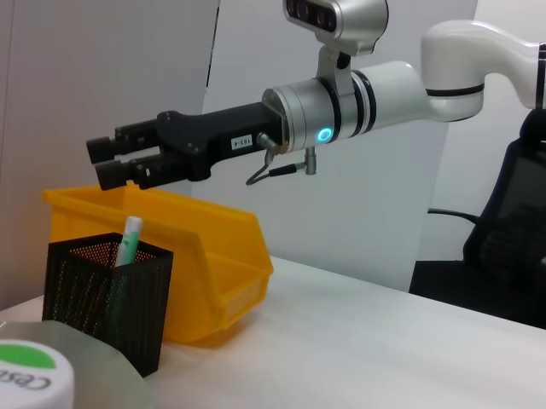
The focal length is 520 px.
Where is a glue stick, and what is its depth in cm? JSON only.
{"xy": [130, 241], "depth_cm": 43.2}
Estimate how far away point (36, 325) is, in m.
0.39
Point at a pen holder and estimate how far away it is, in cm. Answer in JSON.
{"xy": [106, 298], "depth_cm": 39.0}
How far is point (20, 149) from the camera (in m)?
0.55
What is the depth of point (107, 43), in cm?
63.6
